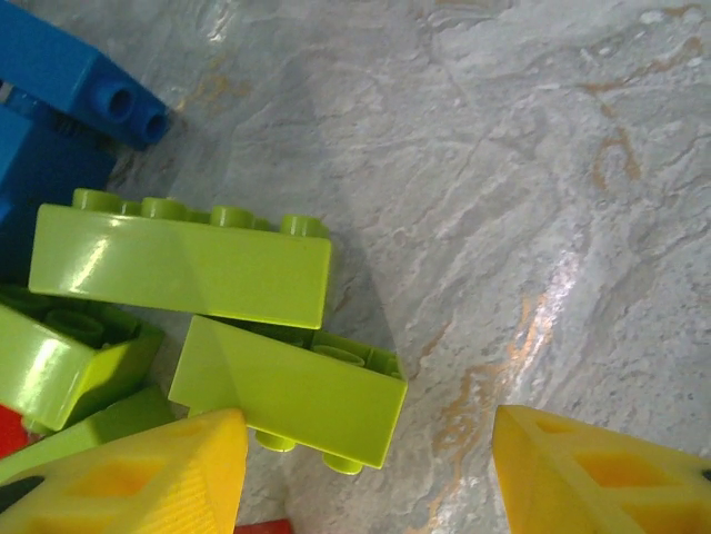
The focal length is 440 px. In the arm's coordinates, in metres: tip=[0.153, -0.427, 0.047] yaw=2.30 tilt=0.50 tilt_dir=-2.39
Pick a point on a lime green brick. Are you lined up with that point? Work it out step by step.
Lime green brick: at (290, 388)
Where the gripper would land: (367, 431)
Error right in the picture ≈ -0.016 m
Error up in the picture ≈ 0.009 m
Picture right, in the arm's axes = (cos(yaw), sin(yaw)) = (cos(2.30), sin(2.30)) = (-0.666, 0.746)
Picture up, in the arm's axes = (-sin(yaw), cos(yaw)) = (-0.746, -0.666)
Move = error right × picture right + error up × picture up = -0.016 × (-0.666, 0.746) + 0.009 × (-0.746, -0.666) = (0.004, -0.018) m
Target = tip + move = (0.153, -0.427) + (0.004, -0.018) = (0.157, -0.445) m
Distance to move = √(0.004² + (-0.018)²) = 0.018 m
Lined up (within 0.02 m)? 0.018 < 0.02, so yes
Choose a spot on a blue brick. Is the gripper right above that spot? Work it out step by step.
Blue brick: at (67, 78)
Where the gripper would land: (367, 431)
Error right in the picture ≈ -0.064 m
Error up in the picture ≈ 0.076 m
Picture right, in the arm's axes = (cos(yaw), sin(yaw)) = (cos(2.30), sin(2.30)) = (-0.666, 0.746)
Picture up, in the arm's axes = (-sin(yaw), cos(yaw)) = (-0.746, -0.666)
Move = error right × picture right + error up × picture up = -0.064 × (-0.666, 0.746) + 0.076 × (-0.746, -0.666) = (-0.014, -0.098) m
Target = tip + move = (0.153, -0.427) + (-0.014, -0.098) = (0.139, -0.525) m
Distance to move = √((-0.014)² + (-0.098)²) = 0.099 m
Lined up (within 0.02 m)? 0.099 ≥ 0.02, so no
